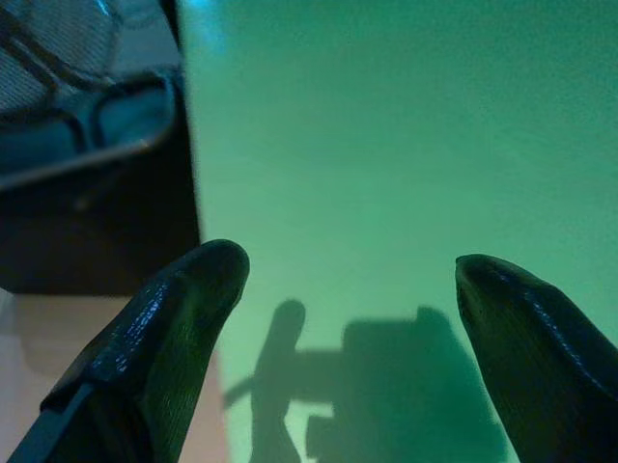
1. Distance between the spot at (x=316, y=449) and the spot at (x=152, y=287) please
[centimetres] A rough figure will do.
12 cm
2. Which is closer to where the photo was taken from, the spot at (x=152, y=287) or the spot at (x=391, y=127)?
the spot at (x=152, y=287)
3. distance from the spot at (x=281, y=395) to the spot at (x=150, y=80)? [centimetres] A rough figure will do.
74 cm
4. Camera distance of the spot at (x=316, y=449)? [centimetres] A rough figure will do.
16 cm
